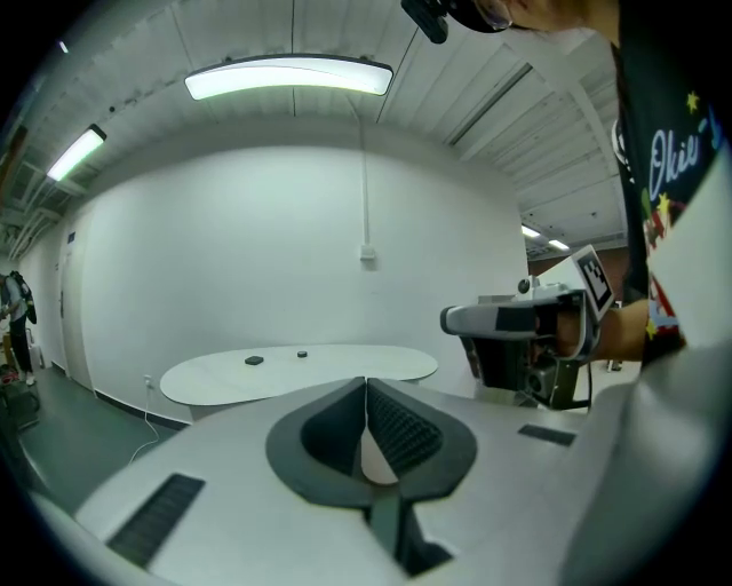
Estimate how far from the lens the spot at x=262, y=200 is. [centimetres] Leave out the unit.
99
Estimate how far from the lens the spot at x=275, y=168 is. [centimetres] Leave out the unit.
101
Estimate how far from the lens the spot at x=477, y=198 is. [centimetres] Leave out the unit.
142
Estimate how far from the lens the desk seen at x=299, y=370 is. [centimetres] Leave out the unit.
67
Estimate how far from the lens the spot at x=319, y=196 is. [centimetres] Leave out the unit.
108
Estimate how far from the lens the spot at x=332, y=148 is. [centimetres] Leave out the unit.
111
